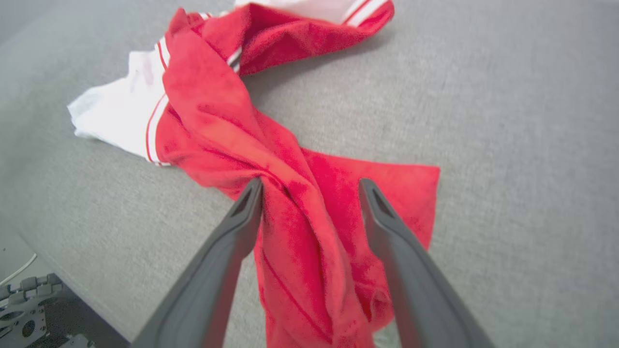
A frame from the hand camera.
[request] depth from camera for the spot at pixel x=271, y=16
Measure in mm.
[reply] 176 mm
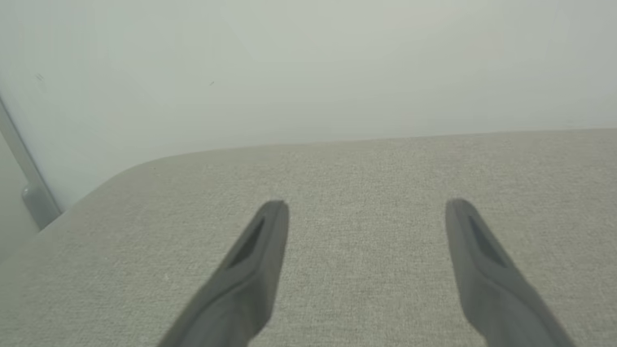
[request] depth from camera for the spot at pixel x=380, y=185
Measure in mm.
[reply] 375 mm
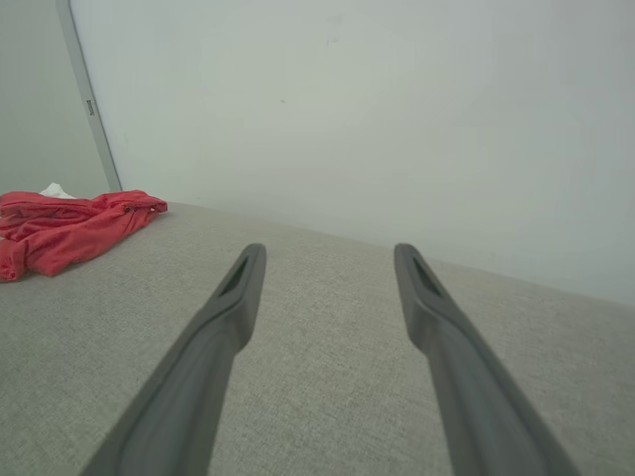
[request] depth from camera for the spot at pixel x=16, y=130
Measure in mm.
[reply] 734 mm
